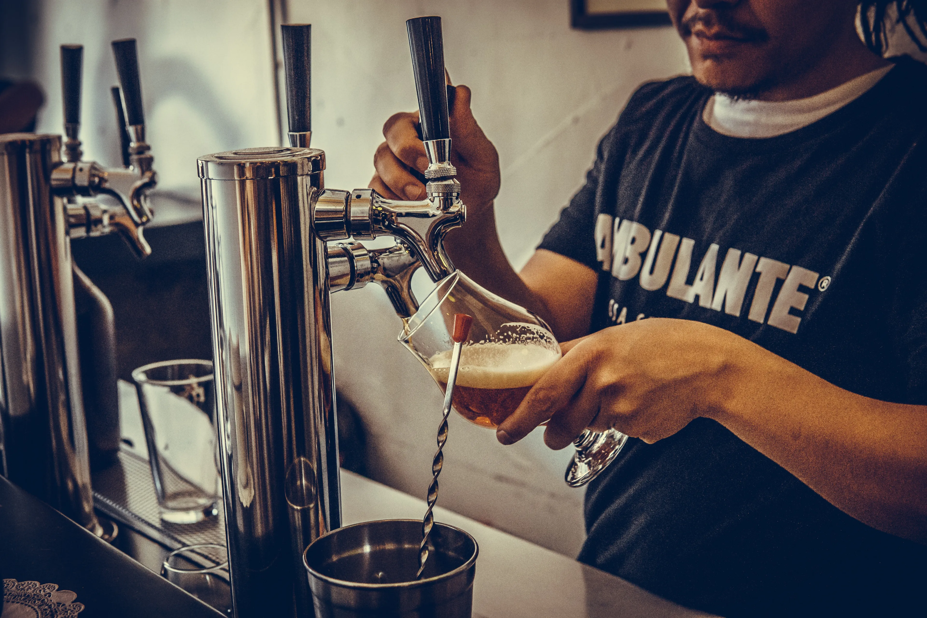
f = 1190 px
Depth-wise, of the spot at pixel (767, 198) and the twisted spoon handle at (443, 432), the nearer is the twisted spoon handle at (443, 432).
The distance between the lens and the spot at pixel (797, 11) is 1124 mm.
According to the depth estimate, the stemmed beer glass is 848 mm from the camera.
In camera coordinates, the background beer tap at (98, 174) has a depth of 980 mm.
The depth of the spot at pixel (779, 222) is 1150 mm.
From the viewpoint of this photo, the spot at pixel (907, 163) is 1057 mm away.
